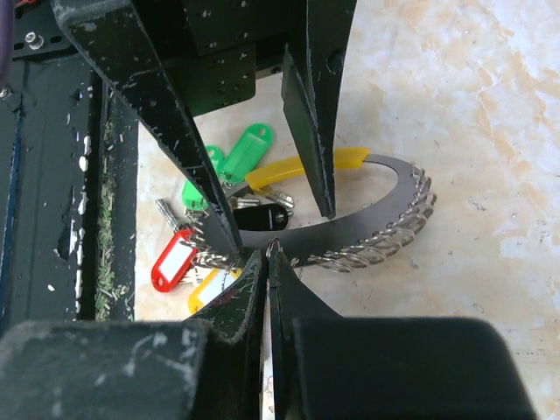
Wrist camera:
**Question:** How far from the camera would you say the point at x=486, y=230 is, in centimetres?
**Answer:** ~20.6 centimetres

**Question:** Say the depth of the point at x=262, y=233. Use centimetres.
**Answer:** ~17.9 centimetres

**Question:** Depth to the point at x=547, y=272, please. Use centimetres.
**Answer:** ~19.6 centimetres

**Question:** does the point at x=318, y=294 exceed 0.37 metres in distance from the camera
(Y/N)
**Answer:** N

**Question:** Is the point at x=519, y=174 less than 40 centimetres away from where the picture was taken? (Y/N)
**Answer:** Y

